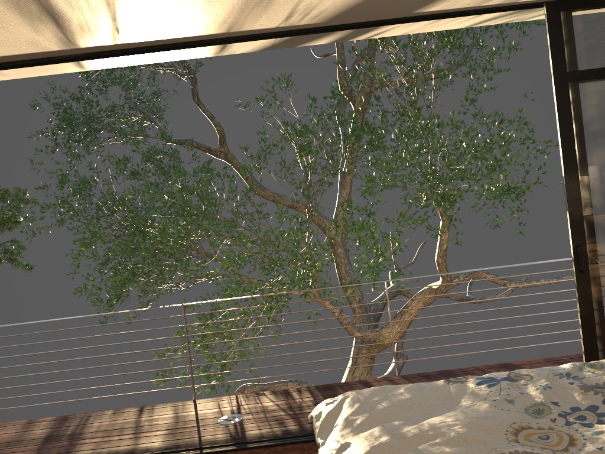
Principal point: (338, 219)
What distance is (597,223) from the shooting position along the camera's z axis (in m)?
3.17

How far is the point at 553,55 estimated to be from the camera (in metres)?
3.15

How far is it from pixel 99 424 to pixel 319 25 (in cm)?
325

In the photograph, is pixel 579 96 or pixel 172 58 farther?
pixel 172 58

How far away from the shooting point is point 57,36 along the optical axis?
2.63 metres

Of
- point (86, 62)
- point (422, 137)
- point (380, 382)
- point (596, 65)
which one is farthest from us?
point (422, 137)

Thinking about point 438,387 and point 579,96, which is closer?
point 438,387

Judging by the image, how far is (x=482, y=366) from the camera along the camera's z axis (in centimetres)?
417

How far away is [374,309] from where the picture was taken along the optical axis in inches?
489

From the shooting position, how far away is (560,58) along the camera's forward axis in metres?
3.15

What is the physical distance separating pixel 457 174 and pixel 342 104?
6980mm

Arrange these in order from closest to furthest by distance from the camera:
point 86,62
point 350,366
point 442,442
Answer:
point 442,442, point 86,62, point 350,366

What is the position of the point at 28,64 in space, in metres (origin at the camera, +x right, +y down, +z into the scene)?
(-1.90, -0.95, 3.20)

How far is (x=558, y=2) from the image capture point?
124 inches

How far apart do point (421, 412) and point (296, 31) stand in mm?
2273

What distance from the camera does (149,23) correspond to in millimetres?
2575

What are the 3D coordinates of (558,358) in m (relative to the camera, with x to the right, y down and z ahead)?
(1.73, 1.10, 4.14)

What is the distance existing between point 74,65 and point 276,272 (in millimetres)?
4305

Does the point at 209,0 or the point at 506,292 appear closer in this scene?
the point at 209,0

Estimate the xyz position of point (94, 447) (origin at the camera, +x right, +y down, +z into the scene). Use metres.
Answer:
(-1.63, 1.51, 3.46)

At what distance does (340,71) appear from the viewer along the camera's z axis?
431 inches

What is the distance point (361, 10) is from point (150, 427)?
3105 mm

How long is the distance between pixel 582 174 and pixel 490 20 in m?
1.30
